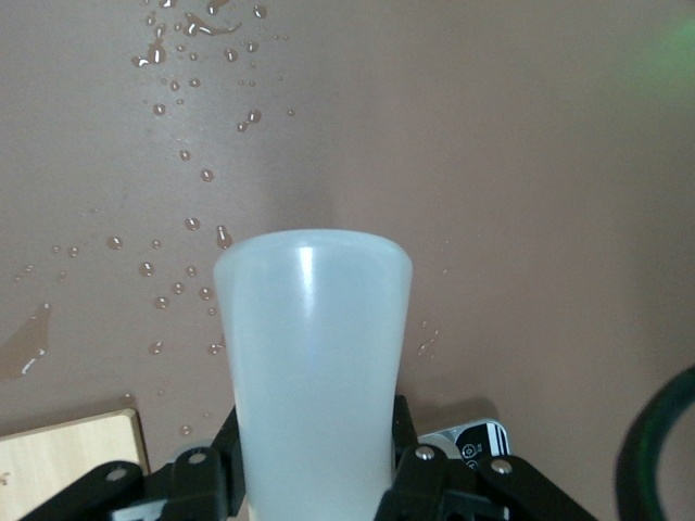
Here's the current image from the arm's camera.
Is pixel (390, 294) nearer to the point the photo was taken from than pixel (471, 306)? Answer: Yes.
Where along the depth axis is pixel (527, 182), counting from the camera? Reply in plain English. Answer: Close to 39.3 centimetres.
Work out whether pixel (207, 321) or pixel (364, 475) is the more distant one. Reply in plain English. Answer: Pixel (207, 321) is further.
